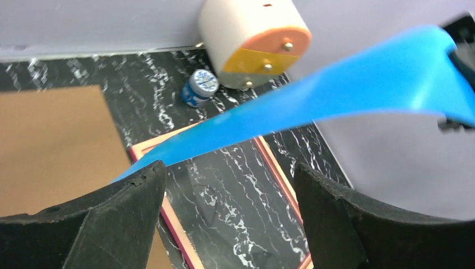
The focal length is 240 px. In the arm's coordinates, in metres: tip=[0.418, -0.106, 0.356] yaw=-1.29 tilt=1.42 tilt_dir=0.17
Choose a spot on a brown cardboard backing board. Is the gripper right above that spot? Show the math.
Brown cardboard backing board: pixel (63, 155)
Where the gripper would land: (110, 229)
Error right in the picture ≈ -0.098 m
Error up in the picture ≈ 0.107 m
Picture right, in the arm's axes = (cos(yaw), sin(yaw)) = (cos(-1.29), sin(-1.29)) = (0.277, -0.961)
Picture up, in the arm's axes = (-sin(yaw), cos(yaw)) = (0.961, 0.277)
Move = error right × picture right + error up × picture up = -0.098 × (0.277, -0.961) + 0.107 × (0.961, 0.277) = (0.076, 0.124) m
Target = tip + move = (0.418, -0.106) + (0.076, 0.124) = (0.494, 0.018) m
Distance to move = √(0.076² + 0.124²) = 0.145 m
Lined up (within 0.02 m)? 0.145 ≥ 0.02, so no
